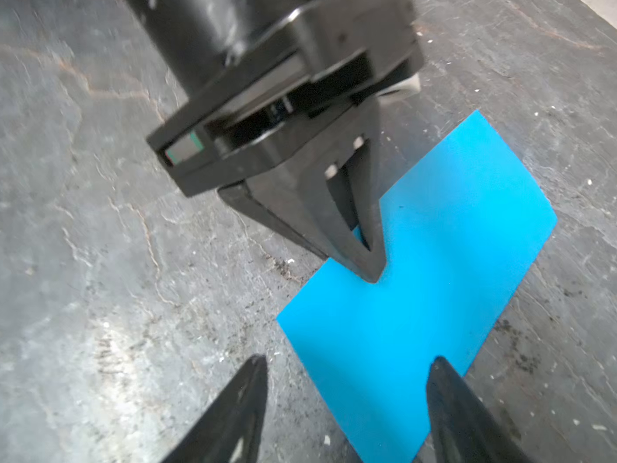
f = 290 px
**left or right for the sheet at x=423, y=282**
right

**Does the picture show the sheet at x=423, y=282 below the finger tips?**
no

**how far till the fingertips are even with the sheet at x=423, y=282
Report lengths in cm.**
6.8

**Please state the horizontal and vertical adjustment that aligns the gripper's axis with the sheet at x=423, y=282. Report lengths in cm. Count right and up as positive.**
(4.5, -2.7)

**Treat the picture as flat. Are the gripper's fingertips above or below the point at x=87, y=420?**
above

